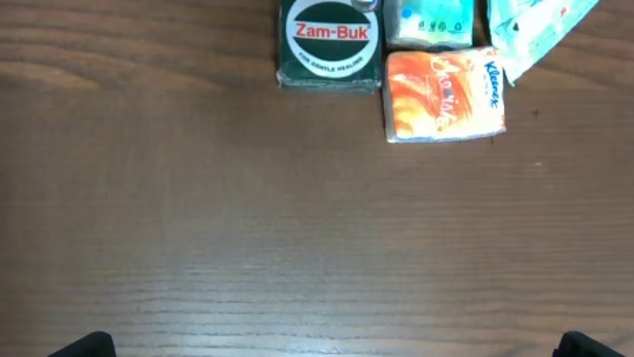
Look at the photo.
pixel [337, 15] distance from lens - 27.5 cm
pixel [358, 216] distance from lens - 29.8 cm
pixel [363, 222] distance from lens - 29.8 cm
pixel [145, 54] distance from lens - 28.7 cm
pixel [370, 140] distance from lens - 29.9 cm
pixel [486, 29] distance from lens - 30.0 cm
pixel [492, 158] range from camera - 30.7 cm
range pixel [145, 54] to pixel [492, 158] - 23.8 cm
